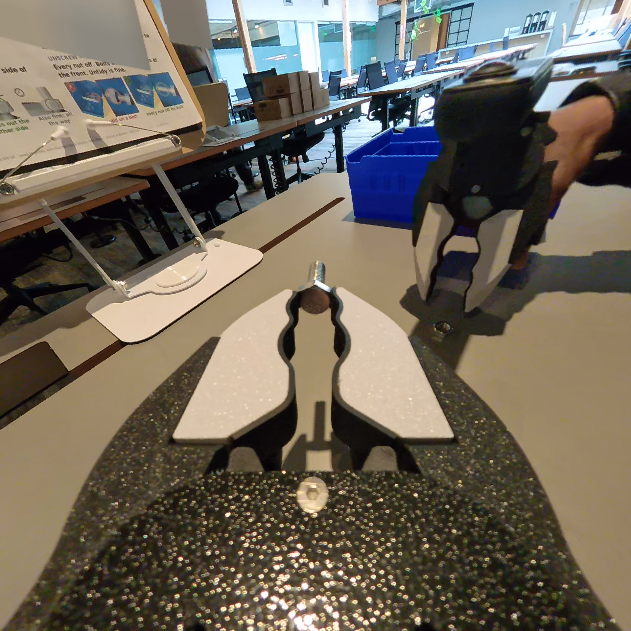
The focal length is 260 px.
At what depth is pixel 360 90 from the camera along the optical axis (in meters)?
4.834

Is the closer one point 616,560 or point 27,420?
point 616,560

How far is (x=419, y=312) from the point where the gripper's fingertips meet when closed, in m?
0.180

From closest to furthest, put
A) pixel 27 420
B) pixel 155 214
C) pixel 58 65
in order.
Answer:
pixel 27 420 → pixel 58 65 → pixel 155 214

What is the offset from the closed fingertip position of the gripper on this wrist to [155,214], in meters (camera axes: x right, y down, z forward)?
(-1.040, -0.646, 1.579)

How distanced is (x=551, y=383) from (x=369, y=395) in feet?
0.718

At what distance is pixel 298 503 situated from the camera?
4.9cm

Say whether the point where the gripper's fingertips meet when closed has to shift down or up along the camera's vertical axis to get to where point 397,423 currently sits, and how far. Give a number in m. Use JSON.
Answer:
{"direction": "down", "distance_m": 0.037}

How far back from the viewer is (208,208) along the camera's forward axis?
6.672ft

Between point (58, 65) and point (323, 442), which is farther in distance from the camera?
point (58, 65)

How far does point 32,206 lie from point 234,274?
1.551 metres

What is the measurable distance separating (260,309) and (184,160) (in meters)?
1.721

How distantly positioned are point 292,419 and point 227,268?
1.202 feet

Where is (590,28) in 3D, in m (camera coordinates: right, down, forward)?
(4.285, -4.469, 4.121)

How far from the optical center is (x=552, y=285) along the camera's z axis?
289 millimetres

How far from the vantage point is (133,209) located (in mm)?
3128

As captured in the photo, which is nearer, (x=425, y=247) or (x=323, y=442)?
(x=323, y=442)

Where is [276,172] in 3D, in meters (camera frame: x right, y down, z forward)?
(-0.356, -1.318, 2.437)

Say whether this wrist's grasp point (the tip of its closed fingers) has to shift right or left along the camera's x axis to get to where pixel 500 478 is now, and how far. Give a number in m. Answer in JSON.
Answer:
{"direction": "right", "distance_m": 0.040}

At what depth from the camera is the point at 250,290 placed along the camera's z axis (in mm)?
358

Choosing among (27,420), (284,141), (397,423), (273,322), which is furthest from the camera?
(284,141)

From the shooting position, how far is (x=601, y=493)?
155mm

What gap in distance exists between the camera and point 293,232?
0.477 metres

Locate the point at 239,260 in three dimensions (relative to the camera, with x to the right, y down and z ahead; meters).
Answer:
(-0.119, -0.086, 0.415)

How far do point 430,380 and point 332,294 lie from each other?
0.206ft

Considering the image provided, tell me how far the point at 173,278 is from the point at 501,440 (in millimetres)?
419

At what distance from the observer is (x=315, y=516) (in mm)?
47
